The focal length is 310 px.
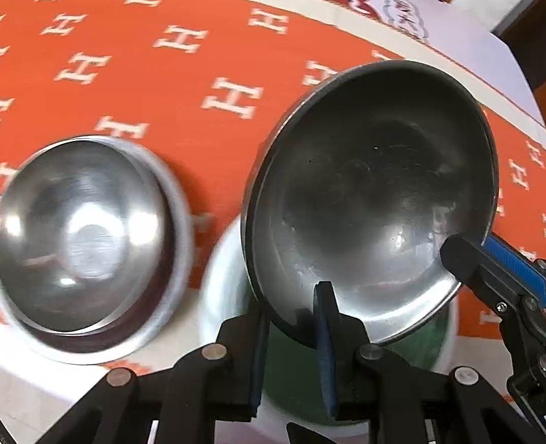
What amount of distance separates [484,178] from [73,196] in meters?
0.257

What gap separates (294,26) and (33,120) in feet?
1.062

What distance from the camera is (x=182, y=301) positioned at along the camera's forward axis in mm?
217

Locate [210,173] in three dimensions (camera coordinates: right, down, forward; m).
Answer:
(-0.052, -0.040, 0.254)

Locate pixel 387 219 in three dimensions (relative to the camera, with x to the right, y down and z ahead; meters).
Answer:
(0.055, -0.001, 0.143)

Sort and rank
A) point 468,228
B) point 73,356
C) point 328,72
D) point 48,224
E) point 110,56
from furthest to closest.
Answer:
point 328,72 > point 110,56 > point 48,224 > point 73,356 > point 468,228

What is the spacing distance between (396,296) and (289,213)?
71 millimetres

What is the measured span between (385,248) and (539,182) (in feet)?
1.438

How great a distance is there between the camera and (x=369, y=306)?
0.465ft

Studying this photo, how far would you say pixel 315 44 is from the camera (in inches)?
13.19

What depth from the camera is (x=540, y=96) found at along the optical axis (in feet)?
4.568

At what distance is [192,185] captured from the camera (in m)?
0.248

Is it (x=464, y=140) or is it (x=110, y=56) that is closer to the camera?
(x=464, y=140)

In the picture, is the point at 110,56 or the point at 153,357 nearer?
the point at 153,357

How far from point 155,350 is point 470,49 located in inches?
26.42

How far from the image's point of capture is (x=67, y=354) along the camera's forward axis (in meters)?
0.160

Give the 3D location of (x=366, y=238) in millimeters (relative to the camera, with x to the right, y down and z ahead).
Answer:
(44, 8, 143)

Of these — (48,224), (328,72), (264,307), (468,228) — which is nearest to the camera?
(264,307)

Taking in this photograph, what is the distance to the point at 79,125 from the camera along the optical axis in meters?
0.241

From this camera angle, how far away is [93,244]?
0.200m

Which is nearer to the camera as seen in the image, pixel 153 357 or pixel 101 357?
pixel 101 357

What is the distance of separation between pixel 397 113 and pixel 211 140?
185 millimetres

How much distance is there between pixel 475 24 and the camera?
512mm
